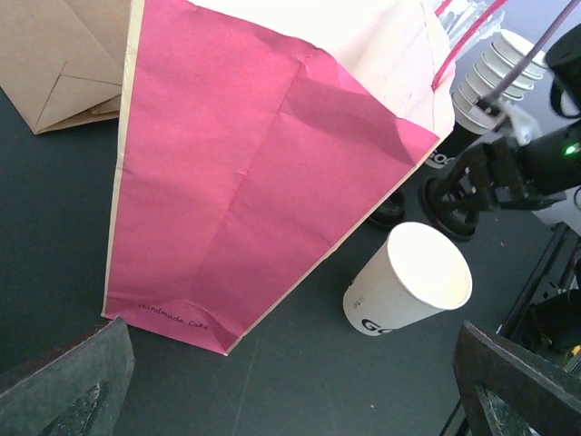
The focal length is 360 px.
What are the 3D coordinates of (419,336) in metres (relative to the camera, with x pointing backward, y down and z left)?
(-0.403, 0.132, -0.145)

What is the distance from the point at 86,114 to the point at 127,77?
0.340 meters

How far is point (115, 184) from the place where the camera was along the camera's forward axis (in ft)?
0.512

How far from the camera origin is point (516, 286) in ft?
1.709

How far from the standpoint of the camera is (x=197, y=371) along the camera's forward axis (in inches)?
11.67

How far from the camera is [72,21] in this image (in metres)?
0.433

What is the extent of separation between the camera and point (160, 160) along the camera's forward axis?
0.482ft

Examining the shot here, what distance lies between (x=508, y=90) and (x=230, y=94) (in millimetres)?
515

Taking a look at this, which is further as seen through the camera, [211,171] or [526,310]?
[526,310]

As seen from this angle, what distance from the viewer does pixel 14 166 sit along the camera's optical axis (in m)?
0.339

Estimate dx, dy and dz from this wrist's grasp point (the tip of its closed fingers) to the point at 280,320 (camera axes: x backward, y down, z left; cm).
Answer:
(-25.6, 6.5, 1.3)

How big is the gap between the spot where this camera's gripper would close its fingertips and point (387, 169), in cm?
7.1

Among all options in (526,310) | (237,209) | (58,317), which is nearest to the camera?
(237,209)

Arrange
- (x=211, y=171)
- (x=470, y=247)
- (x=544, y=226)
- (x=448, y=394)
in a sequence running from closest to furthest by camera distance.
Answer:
(x=211, y=171) < (x=448, y=394) < (x=470, y=247) < (x=544, y=226)

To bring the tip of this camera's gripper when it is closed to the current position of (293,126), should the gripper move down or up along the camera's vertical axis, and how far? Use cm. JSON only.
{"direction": "up", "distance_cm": 6.9}

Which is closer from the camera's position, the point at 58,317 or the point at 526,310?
the point at 58,317

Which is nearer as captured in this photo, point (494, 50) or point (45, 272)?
point (45, 272)

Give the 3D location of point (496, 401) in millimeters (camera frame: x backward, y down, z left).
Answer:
(-81, 42, -47)

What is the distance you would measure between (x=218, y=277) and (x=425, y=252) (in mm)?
190

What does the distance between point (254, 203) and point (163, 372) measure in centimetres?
19.3

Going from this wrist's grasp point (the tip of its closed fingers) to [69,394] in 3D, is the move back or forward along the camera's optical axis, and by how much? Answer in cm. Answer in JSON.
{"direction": "back", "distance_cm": 2.6}

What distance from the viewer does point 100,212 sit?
0.346m

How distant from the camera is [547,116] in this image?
64.2cm

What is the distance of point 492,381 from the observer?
0.077 meters

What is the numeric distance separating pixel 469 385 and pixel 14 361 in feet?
0.993

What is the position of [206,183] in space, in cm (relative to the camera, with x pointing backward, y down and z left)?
(-16.4, -1.7, 3.9)

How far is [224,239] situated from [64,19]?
422 mm
